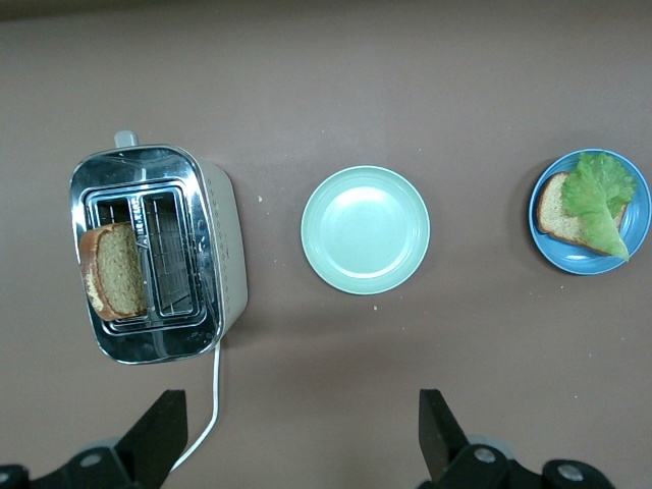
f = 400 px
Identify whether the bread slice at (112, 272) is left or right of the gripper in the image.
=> Confirmed: left.
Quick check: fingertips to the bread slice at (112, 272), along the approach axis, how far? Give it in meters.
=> 0.256 meters more.
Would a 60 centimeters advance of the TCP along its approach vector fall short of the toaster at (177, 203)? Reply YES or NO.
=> NO.
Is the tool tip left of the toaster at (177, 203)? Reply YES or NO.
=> NO.
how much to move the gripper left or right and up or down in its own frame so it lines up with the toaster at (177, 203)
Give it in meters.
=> It's 0.158 meters left and 0.089 meters up.
